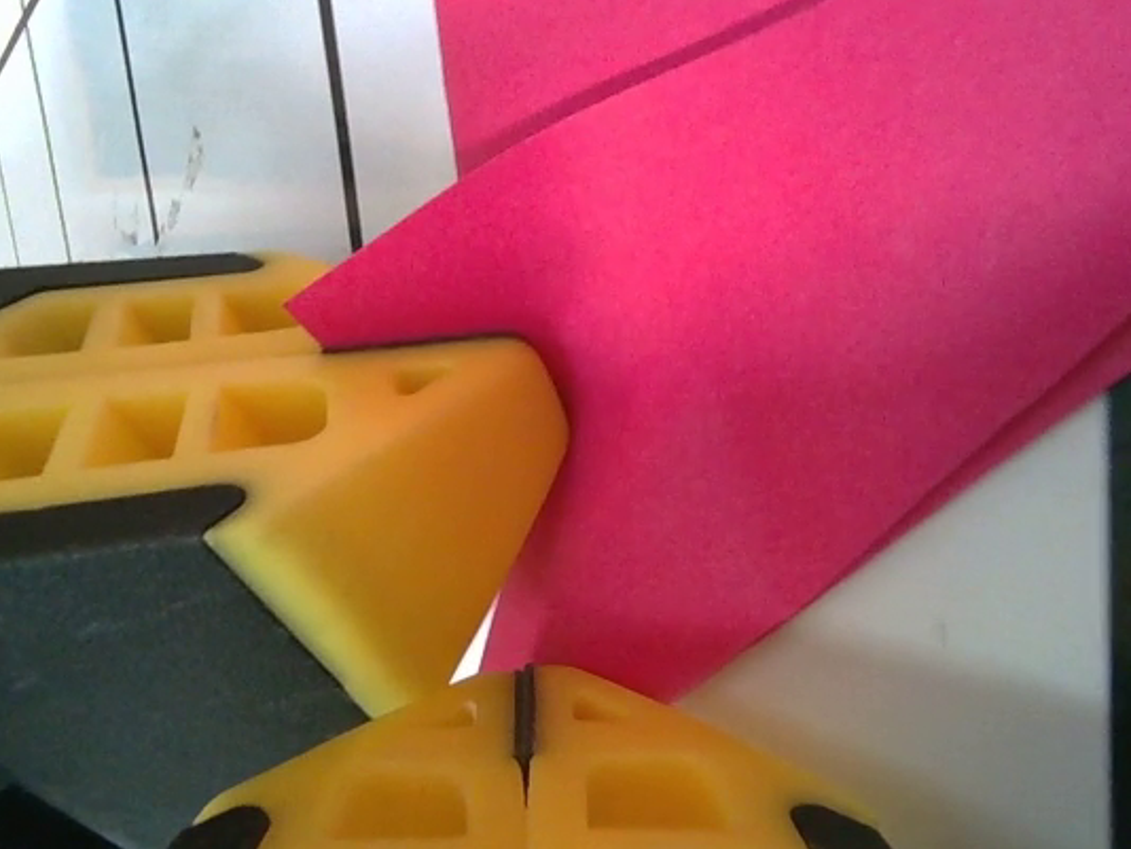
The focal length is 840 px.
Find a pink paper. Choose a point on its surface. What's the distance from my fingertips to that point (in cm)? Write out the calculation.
Where the fingertips would meet: at (526, 717), depth ≈ 9.3 cm
Pink paper: at (801, 267), depth ≈ 6.8 cm
Forward = object depth - fingertip depth = 6.8 - 9.3 = -2.5 cm
Right of the fingertips ≈ 2.2 cm
Down from the fingertips ≈ -4.6 cm
Straight-line distance = √(forward² + right² + down²) = √((-2.5)² + 2.2² + (-4.6)²) = 5.7 cm
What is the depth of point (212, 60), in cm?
16.0
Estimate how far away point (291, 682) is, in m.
0.076
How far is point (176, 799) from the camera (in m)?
0.082
